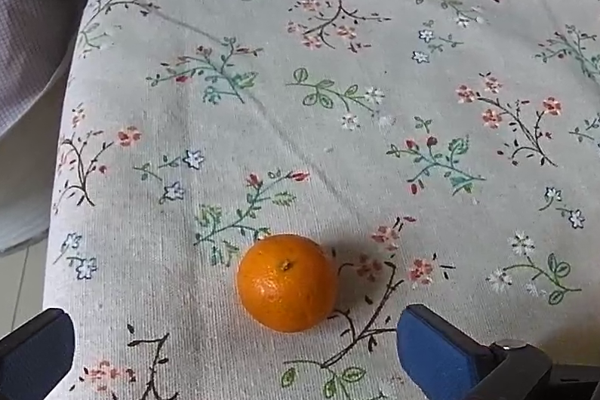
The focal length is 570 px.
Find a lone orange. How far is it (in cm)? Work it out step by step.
Pixel: (287, 283)
Opposite edges: (235, 283), (337, 283)
Size in the image = 337 − 235 = 102 px
Physical size ≈ 3.4 cm
Depth = focal length × physical size / size in the image = 570 × 3.4 / 102 = 19.0 cm
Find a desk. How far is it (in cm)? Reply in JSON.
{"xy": [389, 49], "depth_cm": 27.6}
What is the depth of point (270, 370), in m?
0.183
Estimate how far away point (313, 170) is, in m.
0.232
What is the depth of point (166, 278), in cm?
20.2
